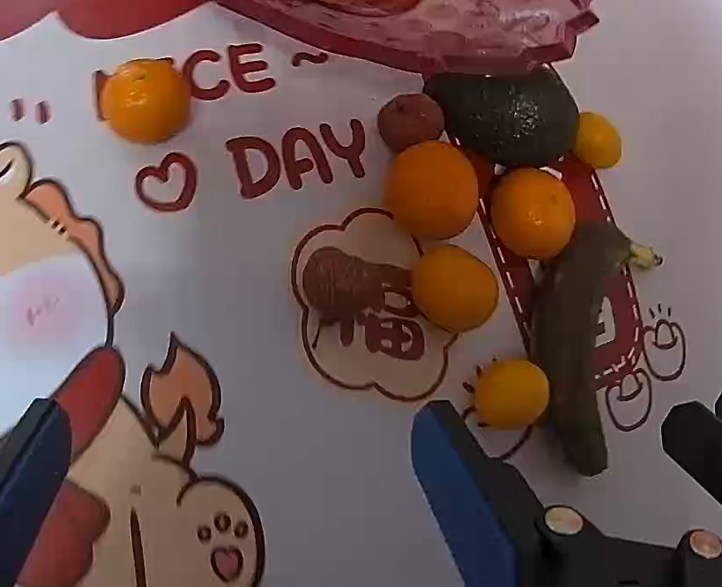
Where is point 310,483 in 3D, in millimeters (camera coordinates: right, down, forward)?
(-19, 82, 225)

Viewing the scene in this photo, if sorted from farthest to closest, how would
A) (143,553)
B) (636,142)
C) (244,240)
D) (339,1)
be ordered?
(636,142) → (339,1) → (244,240) → (143,553)

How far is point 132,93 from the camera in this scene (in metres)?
0.207

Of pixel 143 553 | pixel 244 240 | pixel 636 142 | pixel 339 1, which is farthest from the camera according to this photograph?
pixel 636 142

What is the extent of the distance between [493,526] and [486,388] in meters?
0.156

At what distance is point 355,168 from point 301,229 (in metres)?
0.044

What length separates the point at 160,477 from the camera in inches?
8.13

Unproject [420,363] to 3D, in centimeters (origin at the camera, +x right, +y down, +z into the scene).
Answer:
(2.8, 3.2, 25.0)

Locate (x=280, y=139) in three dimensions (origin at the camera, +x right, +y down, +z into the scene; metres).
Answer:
(-0.038, -0.075, 0.256)

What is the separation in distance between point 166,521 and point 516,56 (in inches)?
9.95

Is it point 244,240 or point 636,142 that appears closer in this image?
point 244,240

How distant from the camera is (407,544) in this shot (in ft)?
0.757

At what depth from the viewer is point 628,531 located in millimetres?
267

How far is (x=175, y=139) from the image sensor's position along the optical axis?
0.240 meters

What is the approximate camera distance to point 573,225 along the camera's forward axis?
25.8cm

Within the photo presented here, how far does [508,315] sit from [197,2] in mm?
237

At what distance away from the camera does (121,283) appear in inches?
8.63

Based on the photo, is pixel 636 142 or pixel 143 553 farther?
pixel 636 142

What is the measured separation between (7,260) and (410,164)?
18.7 cm

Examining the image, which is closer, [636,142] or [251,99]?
[251,99]

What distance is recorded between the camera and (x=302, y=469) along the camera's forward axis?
0.738 feet

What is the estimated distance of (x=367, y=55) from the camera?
200mm

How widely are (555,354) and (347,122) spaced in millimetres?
153
